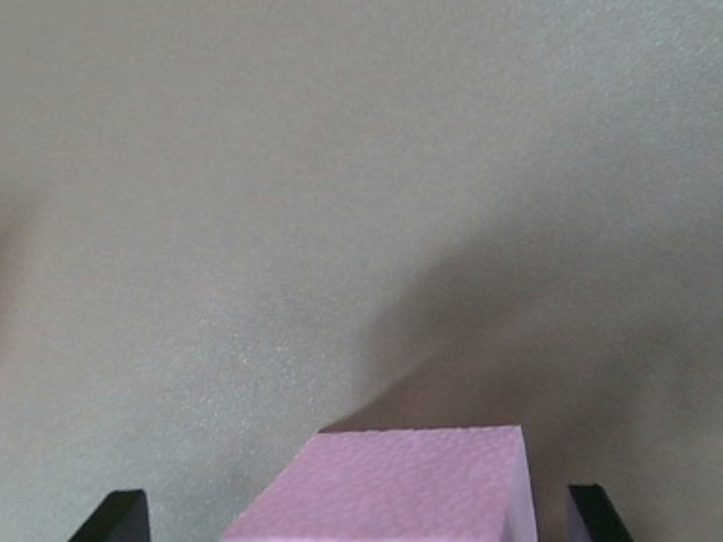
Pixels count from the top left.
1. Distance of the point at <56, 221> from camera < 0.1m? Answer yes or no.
no
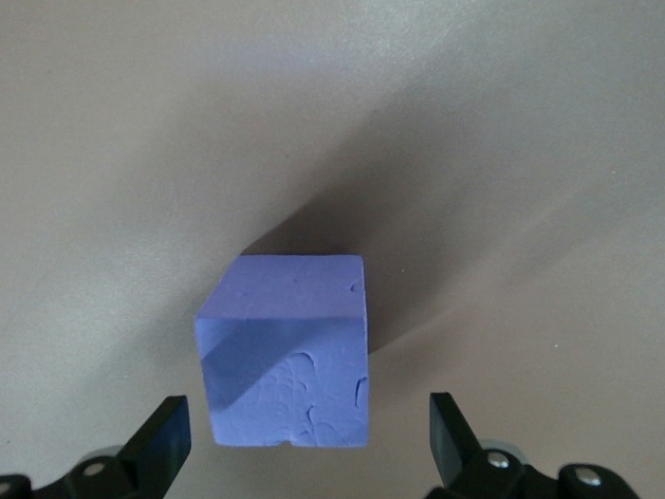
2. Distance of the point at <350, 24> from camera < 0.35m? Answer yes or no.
yes
